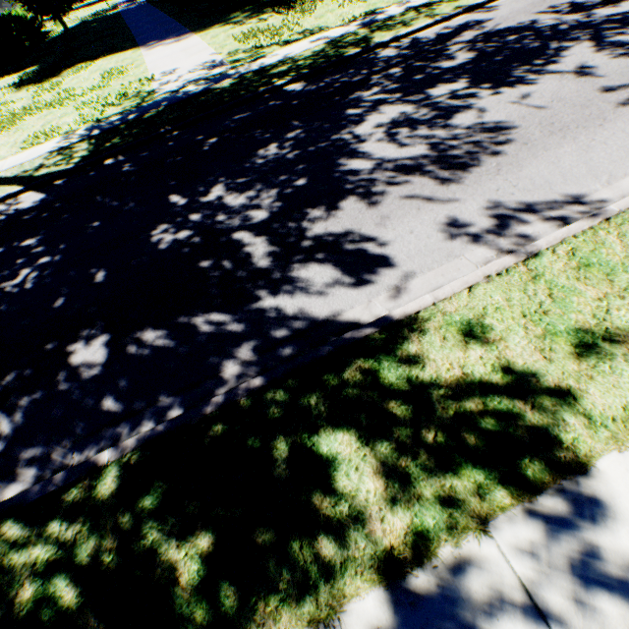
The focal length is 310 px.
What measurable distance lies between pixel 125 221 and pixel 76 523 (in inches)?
217

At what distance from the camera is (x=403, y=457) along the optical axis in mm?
2791

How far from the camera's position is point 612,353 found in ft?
9.64

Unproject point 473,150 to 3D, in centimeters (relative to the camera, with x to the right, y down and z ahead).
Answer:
(275, -284, 546)

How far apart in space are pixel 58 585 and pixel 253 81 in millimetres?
12104

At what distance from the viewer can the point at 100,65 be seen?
57.5 feet

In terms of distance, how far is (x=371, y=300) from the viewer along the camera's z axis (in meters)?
4.04

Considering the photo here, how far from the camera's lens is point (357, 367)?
3398 mm

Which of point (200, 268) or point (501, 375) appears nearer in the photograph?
point (501, 375)

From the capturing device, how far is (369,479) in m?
2.75

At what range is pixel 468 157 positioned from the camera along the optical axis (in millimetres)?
5371

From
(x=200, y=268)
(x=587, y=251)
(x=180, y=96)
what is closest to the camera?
(x=587, y=251)

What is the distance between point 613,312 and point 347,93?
305 inches

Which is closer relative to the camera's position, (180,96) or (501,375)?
(501,375)

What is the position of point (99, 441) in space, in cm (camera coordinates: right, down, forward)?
(-249, 148, 365)

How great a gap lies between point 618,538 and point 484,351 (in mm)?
1611

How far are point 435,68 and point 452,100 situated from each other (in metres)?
1.98

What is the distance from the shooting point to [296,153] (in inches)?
265

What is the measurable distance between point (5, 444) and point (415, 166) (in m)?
7.21

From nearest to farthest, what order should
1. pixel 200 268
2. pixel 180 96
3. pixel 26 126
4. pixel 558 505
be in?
1. pixel 558 505
2. pixel 200 268
3. pixel 180 96
4. pixel 26 126

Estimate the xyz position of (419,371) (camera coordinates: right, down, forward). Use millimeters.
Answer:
(1074, 580, 3229)

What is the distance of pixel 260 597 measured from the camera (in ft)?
7.97

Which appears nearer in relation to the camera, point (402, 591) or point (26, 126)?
point (402, 591)
